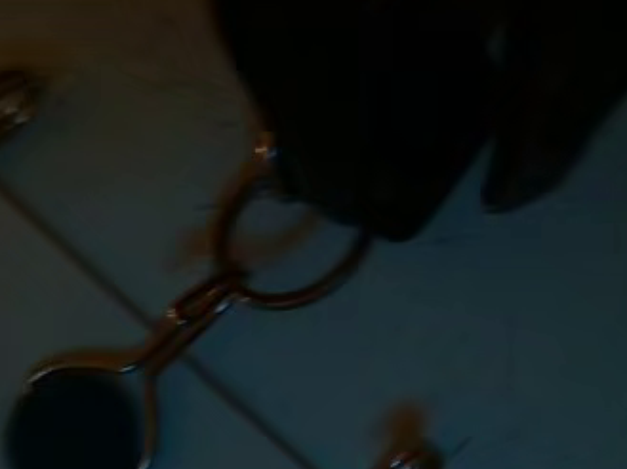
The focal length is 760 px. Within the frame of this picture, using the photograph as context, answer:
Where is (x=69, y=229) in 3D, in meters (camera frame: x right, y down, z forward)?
(-0.037, 0.000, 0.118)

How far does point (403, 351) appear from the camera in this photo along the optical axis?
120mm

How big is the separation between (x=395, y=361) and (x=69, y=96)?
6.5 centimetres

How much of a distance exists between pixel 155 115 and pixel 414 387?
5.9cm

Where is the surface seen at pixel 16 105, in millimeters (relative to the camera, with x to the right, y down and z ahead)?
(-44, -19, 117)

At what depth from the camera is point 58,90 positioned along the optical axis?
11.8cm

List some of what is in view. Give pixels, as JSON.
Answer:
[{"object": "key ring", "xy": [300, 237]}]

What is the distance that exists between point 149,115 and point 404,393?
0.059 meters

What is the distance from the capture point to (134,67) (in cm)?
11.9

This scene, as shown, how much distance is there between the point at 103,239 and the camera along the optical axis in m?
0.118

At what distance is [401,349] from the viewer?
12.0 cm

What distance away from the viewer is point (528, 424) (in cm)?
12.3

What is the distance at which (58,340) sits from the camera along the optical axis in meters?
0.118

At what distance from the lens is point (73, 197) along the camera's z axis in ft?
0.387
